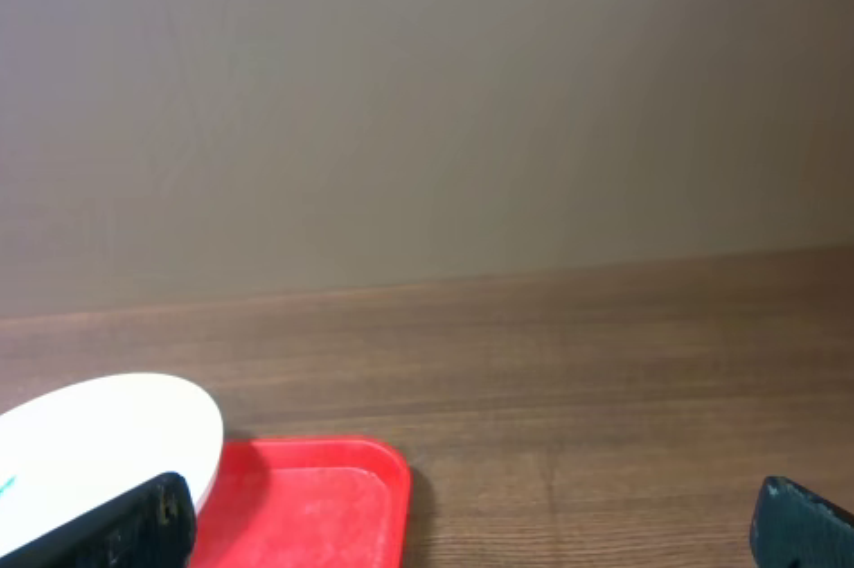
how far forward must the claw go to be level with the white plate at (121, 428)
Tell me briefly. 9.6 inches in the pointing direction.
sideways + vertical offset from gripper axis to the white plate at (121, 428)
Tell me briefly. The gripper should go 9.5 inches left and 7.0 inches down.
